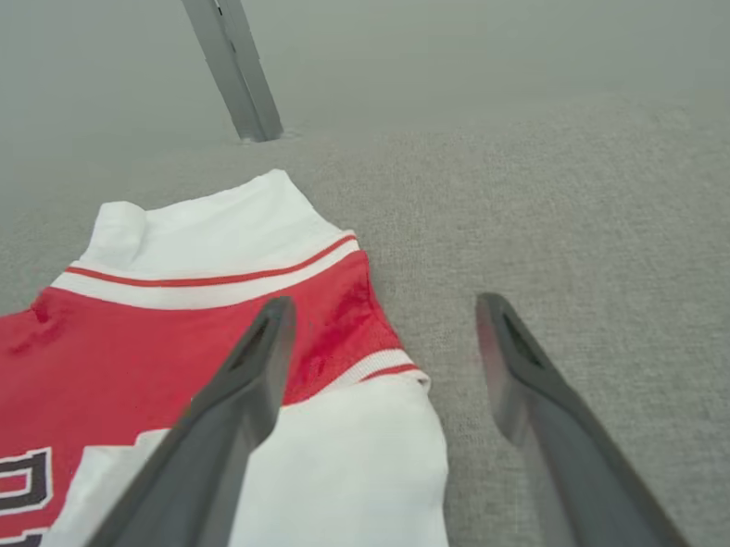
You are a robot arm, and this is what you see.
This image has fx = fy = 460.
Kindly provide the distance between the surface at x=310, y=296 and the surface at x=403, y=443. Reply in plain English.
=> About 8.4 cm, straight-line.
Find the depth of the surface at x=310, y=296. Reply in plain English.
=> Looks like 20.6 cm.
Report the point-to-point distance between the surface at x=715, y=158 and the surface at x=436, y=240. Reply in plain English.
=> Close to 16.5 cm.
how far away is the surface at x=542, y=186 from the camera in this shot
Reply in plain English.
=> It's about 25.3 cm away.
What is the distance between the camera and the surface at x=403, y=443? Reply in plain English.
=> 14.3 cm.
Depth check: which is nearer the camera, the surface at x=715, y=158 or the surface at x=110, y=382? Reply in plain English.
=> Going with the surface at x=110, y=382.
